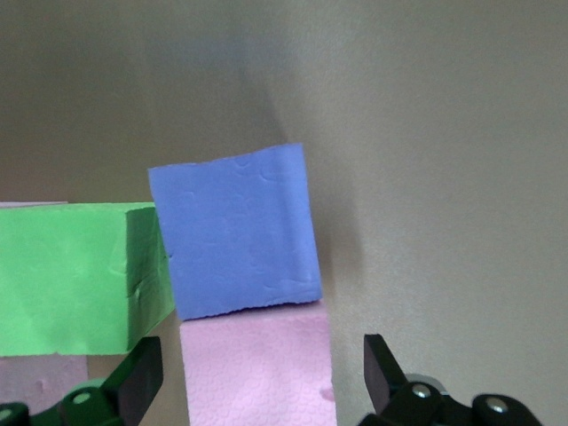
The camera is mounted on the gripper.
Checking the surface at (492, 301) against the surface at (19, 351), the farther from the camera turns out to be the surface at (492, 301).
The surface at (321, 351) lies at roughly 13.3 cm from the camera.
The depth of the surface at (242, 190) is 12.9 cm.
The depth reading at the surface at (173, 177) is 12.9 cm.
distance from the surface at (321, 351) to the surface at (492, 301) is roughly 12.1 cm
